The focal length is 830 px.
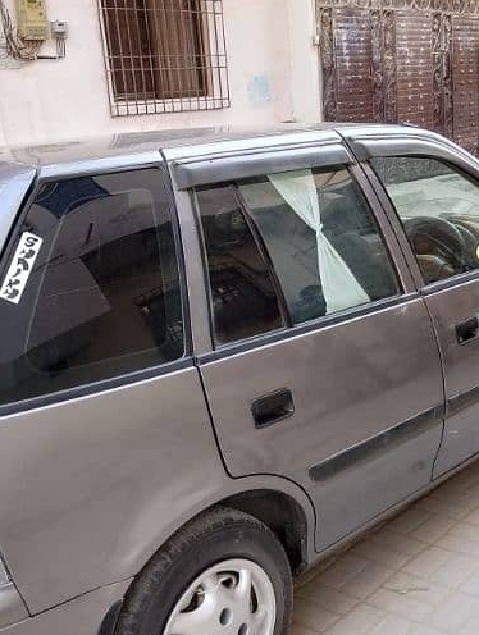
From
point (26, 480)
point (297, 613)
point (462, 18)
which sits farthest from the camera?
point (462, 18)

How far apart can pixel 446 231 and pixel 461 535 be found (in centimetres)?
129

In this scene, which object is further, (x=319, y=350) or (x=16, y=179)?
(x=319, y=350)

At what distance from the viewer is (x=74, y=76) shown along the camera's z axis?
6772mm

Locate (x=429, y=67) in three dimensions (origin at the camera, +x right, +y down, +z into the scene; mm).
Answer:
(2363, -3094, 10409)

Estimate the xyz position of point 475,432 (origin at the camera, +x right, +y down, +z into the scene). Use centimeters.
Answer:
(96, 46, 330)

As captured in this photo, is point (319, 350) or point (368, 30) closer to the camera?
point (319, 350)

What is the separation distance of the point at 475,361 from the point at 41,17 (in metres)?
4.59

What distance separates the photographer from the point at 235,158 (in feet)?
8.37

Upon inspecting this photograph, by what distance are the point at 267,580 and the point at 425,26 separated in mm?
9186

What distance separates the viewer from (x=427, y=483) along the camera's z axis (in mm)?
3125

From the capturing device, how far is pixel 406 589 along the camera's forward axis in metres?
3.11

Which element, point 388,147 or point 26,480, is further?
point 388,147

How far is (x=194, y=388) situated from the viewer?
7.27 ft

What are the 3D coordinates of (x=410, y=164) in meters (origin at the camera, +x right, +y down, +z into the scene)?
(0.66, -0.58, 3.19)

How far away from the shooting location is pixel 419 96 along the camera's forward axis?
10.3 m

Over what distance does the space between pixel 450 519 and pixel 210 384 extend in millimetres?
1831

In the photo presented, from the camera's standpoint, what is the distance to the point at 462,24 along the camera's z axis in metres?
11.0

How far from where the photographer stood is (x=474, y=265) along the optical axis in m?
3.34

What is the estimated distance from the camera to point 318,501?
103 inches

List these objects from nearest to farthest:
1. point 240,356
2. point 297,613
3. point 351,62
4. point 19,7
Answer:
point 240,356 → point 297,613 → point 19,7 → point 351,62

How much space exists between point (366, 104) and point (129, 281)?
7868mm

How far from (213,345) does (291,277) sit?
0.43 meters
